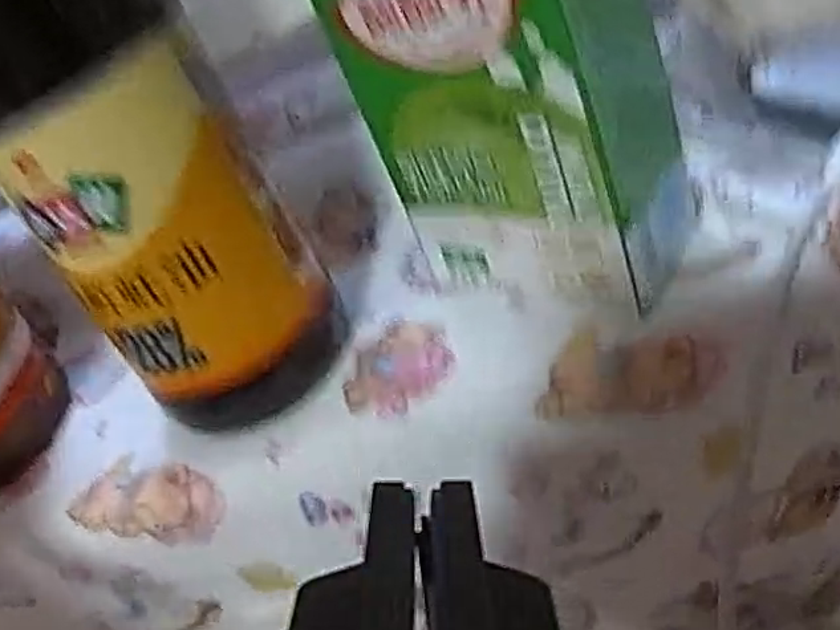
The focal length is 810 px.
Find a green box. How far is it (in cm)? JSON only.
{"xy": [478, 0], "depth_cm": 15.3}
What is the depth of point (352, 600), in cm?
9.0
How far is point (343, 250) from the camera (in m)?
0.255
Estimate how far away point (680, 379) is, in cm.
18.9
